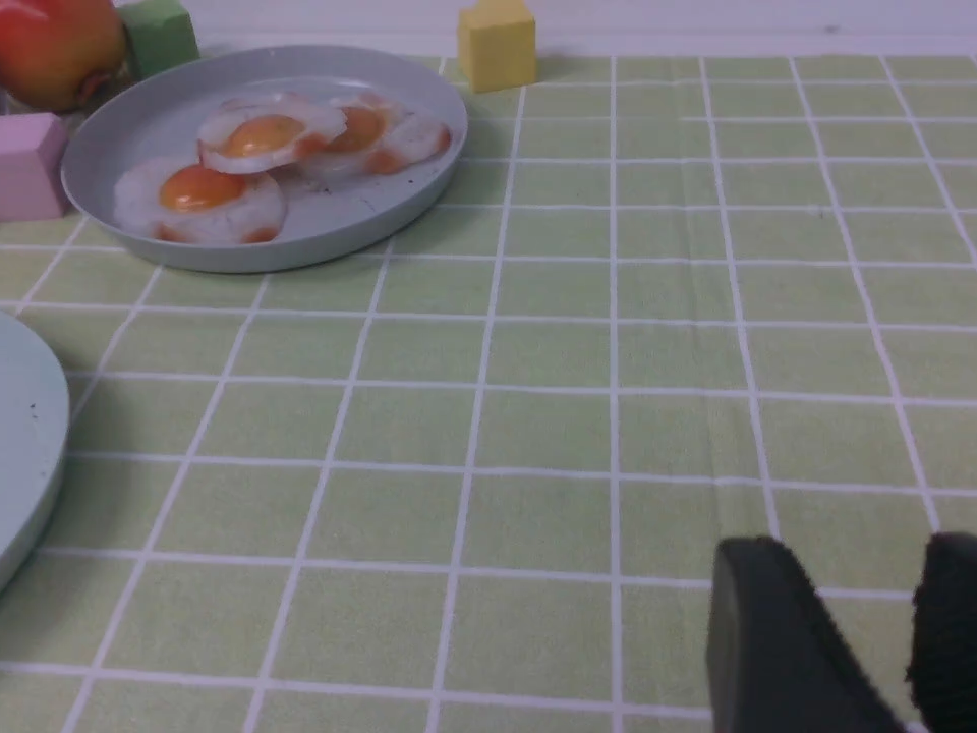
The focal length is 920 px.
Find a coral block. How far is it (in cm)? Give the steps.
Location: (12, 154)
Edges: (14, 115), (16, 220)
Size in pixels = √((16 - 14)² + (220 - 115)²) = 105 px
Physical size ≈ 4.7 cm
Depth = focal length · physical size / size in pixels = 920 · 4.7 / 105 = 41.2 cm
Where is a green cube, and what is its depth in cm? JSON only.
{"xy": [162, 47], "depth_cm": 50.5}
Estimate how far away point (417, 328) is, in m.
0.356
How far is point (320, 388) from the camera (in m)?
0.333
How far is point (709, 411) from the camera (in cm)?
31.6
